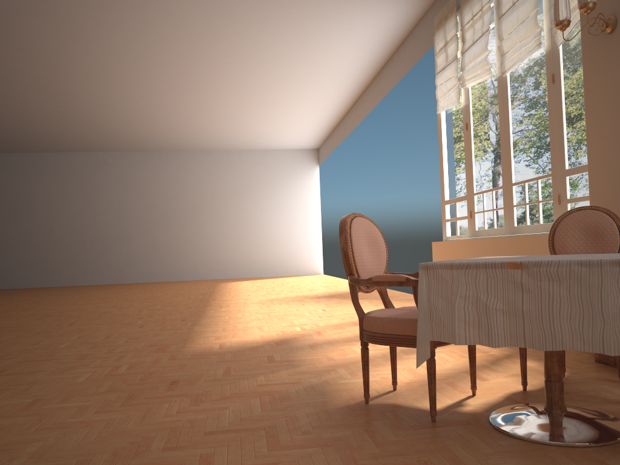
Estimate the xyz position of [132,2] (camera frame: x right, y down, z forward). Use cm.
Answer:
(-226, -301, 684)

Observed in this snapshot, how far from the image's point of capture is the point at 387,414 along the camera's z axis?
2.40m

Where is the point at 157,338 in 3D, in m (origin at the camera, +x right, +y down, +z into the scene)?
(-1.41, 0.91, 4.95)

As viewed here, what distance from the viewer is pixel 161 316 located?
6698 millimetres

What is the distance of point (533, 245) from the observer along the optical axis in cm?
454

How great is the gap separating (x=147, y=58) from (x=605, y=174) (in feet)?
24.9

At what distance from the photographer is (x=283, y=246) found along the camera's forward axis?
16883 millimetres

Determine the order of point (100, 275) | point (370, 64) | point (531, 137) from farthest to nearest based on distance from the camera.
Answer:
1. point (100, 275)
2. point (370, 64)
3. point (531, 137)

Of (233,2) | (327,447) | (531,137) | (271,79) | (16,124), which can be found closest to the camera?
(327,447)

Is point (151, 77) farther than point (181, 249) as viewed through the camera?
No

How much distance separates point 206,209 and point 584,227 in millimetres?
14469

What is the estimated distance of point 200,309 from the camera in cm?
750

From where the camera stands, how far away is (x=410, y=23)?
7.81 metres

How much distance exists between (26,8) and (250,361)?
5914 millimetres

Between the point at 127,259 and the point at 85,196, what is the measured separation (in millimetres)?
2252

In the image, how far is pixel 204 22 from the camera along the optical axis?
7.50m

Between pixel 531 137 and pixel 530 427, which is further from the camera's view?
pixel 531 137

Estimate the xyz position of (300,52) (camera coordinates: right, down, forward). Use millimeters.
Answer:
(-164, -3051, 8805)

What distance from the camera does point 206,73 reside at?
961 cm

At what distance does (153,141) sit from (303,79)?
655 cm

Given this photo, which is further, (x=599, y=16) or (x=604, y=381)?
(x=599, y=16)

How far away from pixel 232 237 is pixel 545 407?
14897mm

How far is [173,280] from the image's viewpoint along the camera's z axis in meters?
16.4
